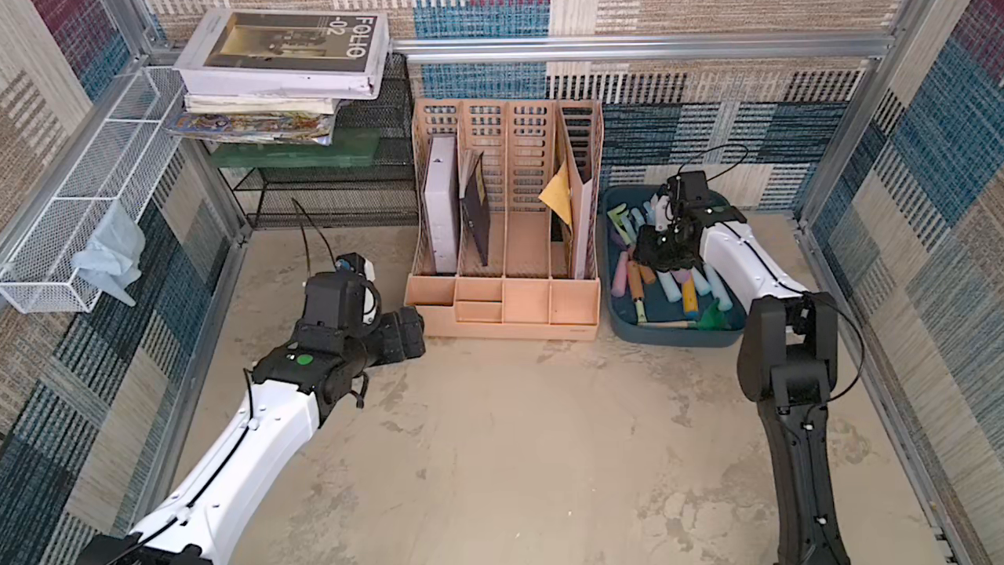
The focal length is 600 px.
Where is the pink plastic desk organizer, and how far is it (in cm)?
(509, 200), 122.1 cm
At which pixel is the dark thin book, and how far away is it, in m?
(477, 201), 1.141 m
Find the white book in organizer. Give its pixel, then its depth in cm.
(442, 191), 98.4 cm
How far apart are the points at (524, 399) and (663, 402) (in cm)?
22.8
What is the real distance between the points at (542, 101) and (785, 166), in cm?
51.9
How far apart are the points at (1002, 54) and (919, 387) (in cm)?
50.2
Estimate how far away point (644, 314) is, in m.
1.062
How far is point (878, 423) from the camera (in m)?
0.954
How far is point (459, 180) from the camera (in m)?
1.043
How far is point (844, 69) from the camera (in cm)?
102.5
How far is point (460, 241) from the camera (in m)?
1.081
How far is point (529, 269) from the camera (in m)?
1.150
